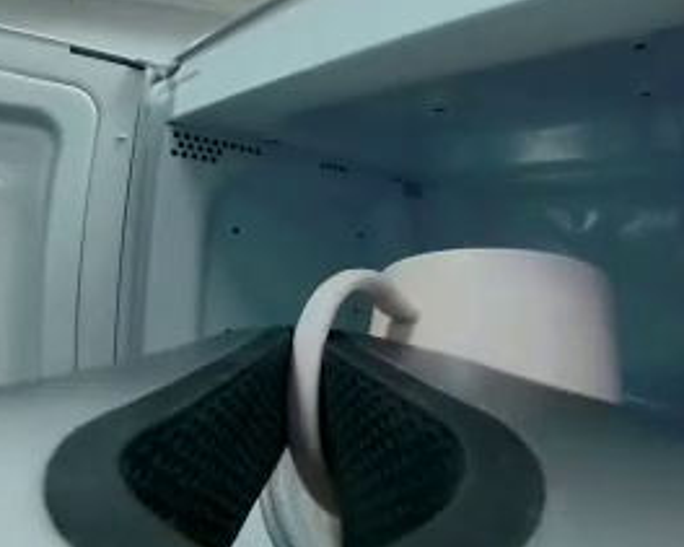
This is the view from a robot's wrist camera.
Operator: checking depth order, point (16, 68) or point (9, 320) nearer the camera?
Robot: point (16, 68)
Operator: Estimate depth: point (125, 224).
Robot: 0.176 m
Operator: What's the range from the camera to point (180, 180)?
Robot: 0.193 m
